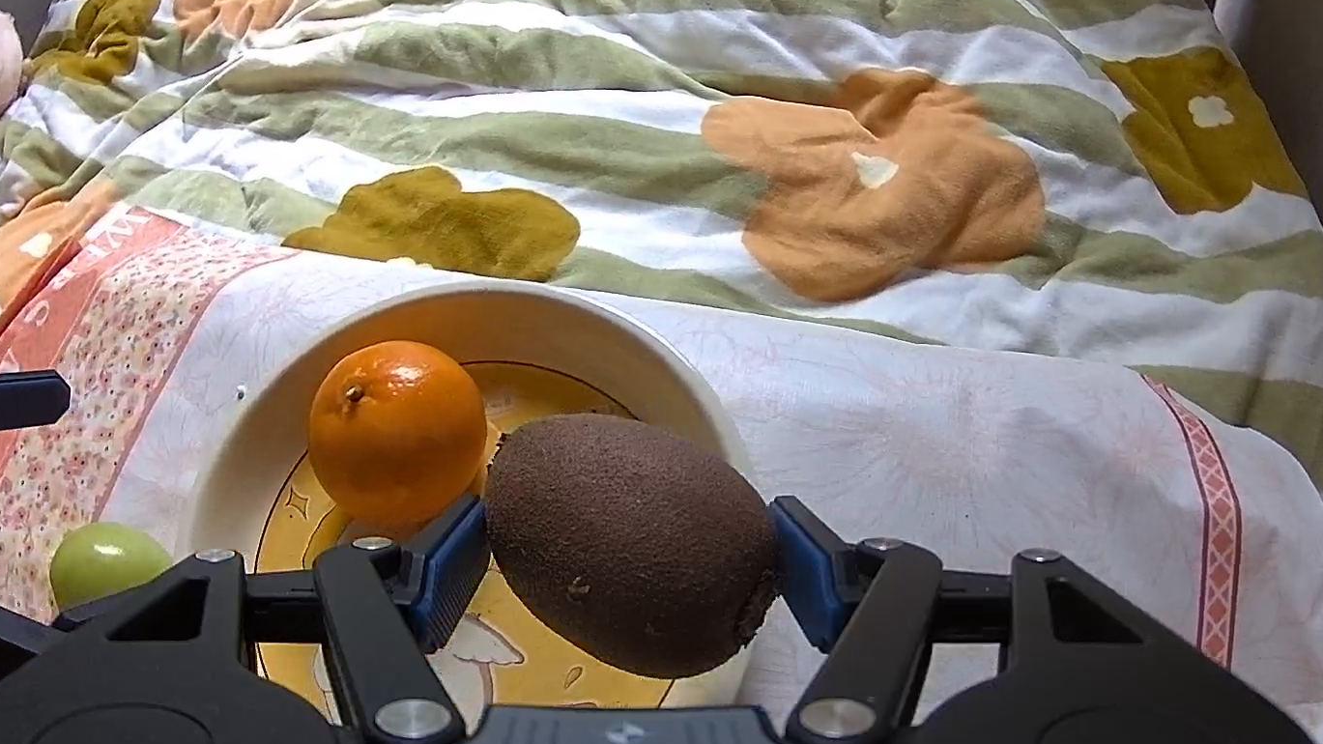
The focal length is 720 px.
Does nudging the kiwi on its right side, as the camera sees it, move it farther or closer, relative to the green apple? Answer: closer
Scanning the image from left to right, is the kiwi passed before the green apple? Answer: no
